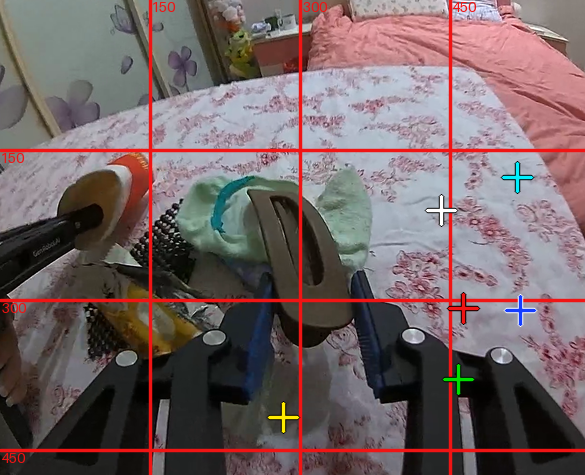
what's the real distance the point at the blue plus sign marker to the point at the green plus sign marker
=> 10 centimeters
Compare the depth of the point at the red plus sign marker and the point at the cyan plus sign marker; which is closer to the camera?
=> the point at the red plus sign marker
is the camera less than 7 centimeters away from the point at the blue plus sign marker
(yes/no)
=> no
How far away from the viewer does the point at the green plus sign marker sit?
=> 6 centimeters
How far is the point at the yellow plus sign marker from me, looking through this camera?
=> 12 centimeters
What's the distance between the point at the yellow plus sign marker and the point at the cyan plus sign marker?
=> 22 centimeters
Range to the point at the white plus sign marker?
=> 17 centimeters
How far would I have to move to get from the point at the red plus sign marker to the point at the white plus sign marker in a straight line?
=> 7 centimeters
